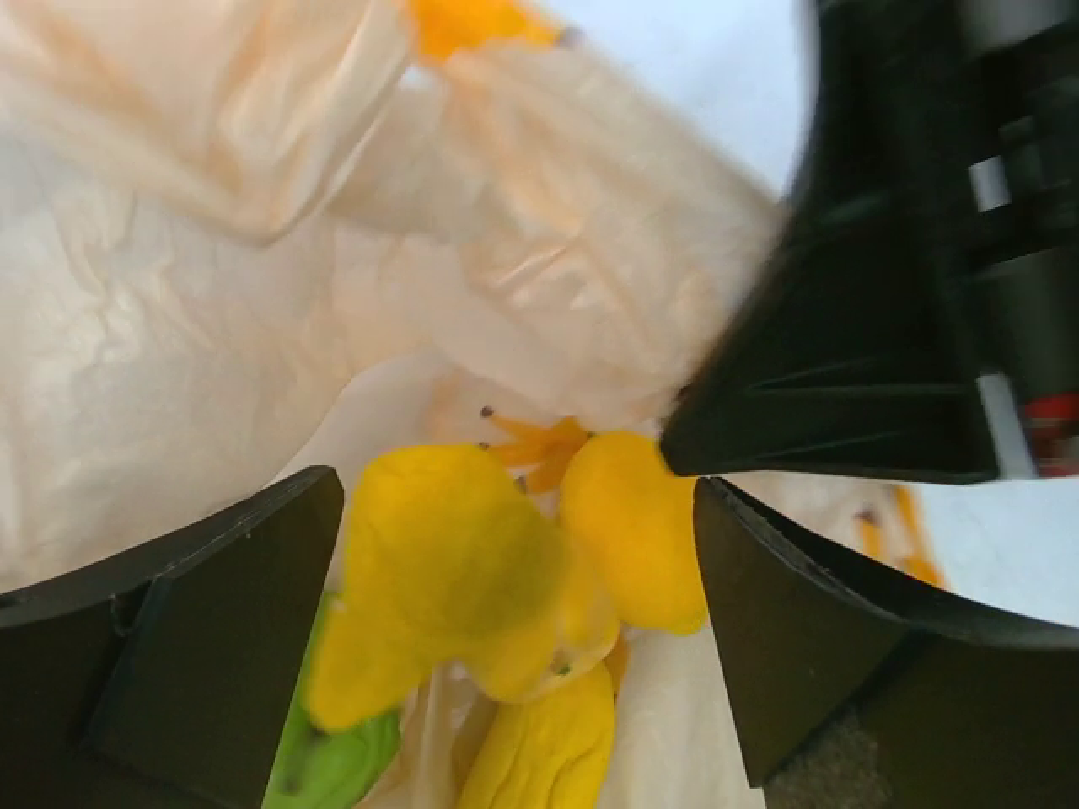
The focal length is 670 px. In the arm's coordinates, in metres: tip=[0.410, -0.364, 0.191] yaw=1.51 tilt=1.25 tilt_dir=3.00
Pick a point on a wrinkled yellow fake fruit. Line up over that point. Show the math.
Wrinkled yellow fake fruit: at (628, 509)
Where the gripper would land: (447, 571)
Offset right in the picture ≈ 0.068 m
Offset up in the picture ≈ 0.021 m
Picture right, in the arm's axes = (cos(yaw), sin(yaw)) = (cos(1.51), sin(1.51)) = (0.061, 0.998)
Picture up, in the arm's axes = (-sin(yaw), cos(yaw)) = (-0.998, 0.061)
Move = offset right × picture right + offset up × picture up = 0.068 × (0.061, 0.998) + 0.021 × (-0.998, 0.061) = (-0.017, 0.069) m
Goal = tip + move = (0.410, -0.364) + (-0.017, 0.069) = (0.393, -0.295) m
Length of the move = √((-0.017)² + 0.069²) = 0.071 m
Lined up already (within 0.02 m)? 0.071 ≥ 0.02, so no
